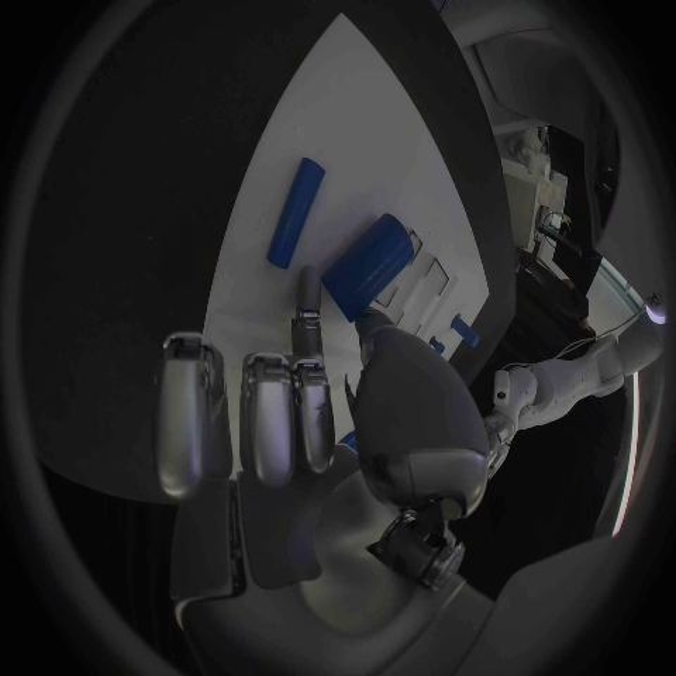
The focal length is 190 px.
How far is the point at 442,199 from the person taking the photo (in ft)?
0.466

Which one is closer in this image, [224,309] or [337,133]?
[337,133]

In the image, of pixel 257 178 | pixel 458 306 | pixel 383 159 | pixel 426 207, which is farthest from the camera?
pixel 458 306

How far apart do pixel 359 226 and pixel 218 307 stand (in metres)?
0.105

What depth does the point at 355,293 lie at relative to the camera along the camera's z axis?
0.114 meters

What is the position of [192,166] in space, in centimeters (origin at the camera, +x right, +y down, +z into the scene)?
(-7.4, -7.2, 6.7)

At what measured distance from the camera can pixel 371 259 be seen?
0.108 meters

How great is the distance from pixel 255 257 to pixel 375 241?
7.3 centimetres

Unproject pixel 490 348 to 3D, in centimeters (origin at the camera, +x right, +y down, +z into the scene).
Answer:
(48.6, 3.0, 46.4)

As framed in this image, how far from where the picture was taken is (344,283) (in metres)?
0.114

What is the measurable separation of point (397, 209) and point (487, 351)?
53.8 centimetres

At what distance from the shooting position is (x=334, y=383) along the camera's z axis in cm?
19.1

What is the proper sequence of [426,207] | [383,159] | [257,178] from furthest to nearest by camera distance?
[426,207], [383,159], [257,178]

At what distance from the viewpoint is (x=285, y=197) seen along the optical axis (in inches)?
3.81

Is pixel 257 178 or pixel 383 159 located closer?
pixel 257 178

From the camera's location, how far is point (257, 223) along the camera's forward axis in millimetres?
97

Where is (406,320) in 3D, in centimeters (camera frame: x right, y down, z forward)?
(6.9, -1.2, 17.2)

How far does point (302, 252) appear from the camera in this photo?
11.7 centimetres

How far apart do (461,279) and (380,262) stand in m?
0.176

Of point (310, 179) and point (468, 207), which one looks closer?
point (310, 179)

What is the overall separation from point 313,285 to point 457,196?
167 millimetres

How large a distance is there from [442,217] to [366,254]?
0.362 feet

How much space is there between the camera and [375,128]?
0.307 ft
